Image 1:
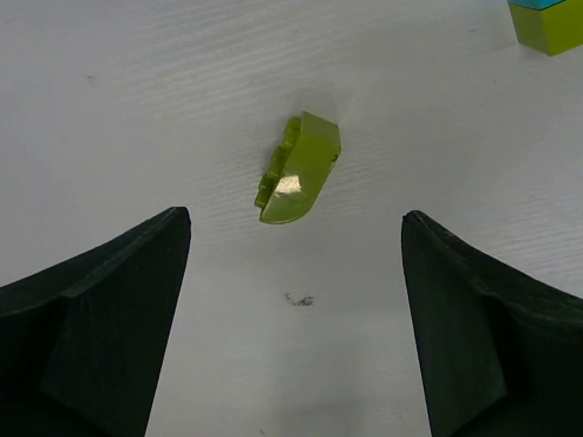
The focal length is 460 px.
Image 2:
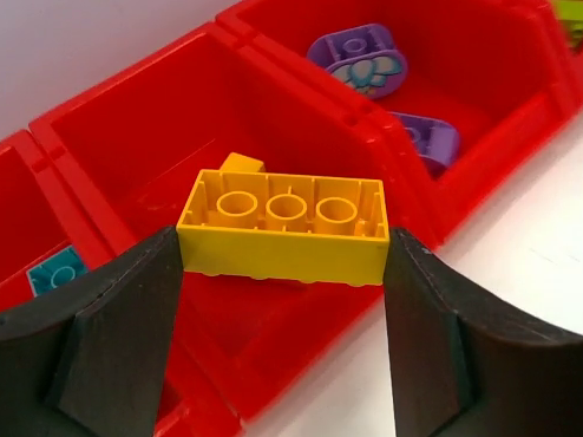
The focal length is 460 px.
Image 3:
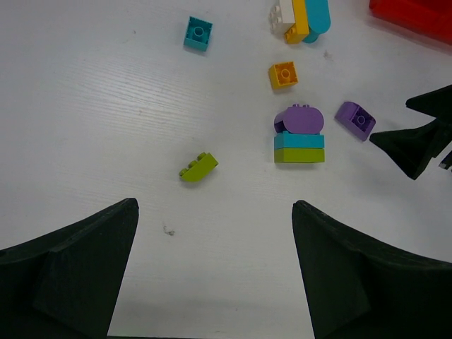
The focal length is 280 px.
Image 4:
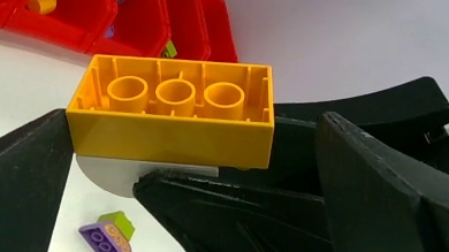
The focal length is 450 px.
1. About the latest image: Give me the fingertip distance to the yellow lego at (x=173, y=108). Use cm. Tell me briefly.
Looks like 1.7 cm.
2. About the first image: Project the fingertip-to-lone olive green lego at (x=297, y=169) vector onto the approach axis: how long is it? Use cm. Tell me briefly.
4.3 cm from the fingertips.
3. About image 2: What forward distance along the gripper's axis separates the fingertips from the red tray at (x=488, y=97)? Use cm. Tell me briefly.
That'd be 14.4 cm.
